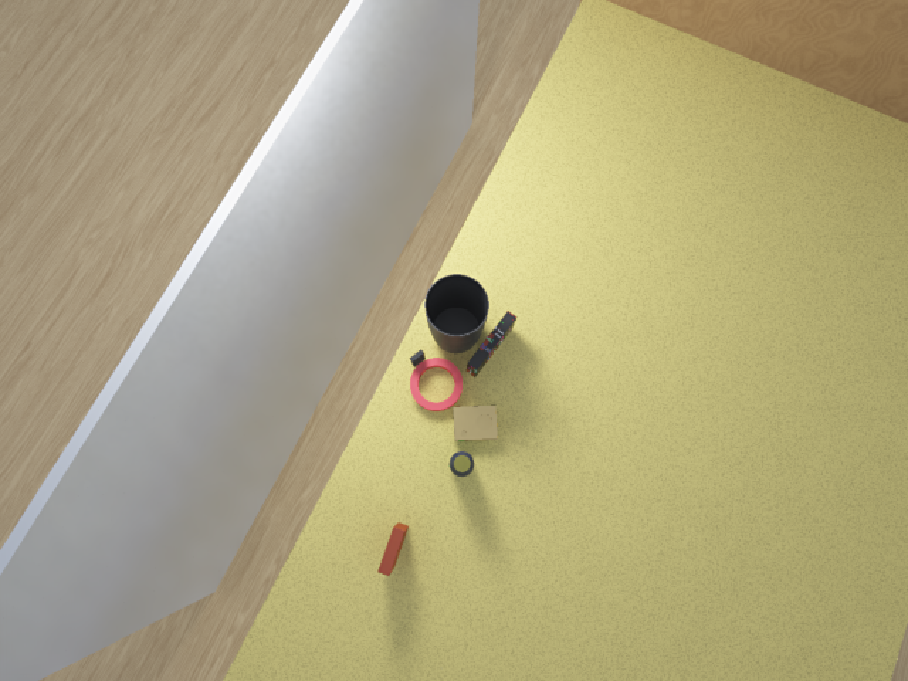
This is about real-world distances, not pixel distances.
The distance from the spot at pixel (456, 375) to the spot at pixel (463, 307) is 0.150 metres.
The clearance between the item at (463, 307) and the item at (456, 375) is 0.018 metres.
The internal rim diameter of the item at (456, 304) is 0.115 metres.
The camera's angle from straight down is 13°.
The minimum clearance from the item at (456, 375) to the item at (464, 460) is 0.092 metres.
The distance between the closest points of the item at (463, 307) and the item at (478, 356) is 0.013 metres.
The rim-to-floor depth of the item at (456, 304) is 0.188 metres.
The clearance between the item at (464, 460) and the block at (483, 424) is 0.023 metres.
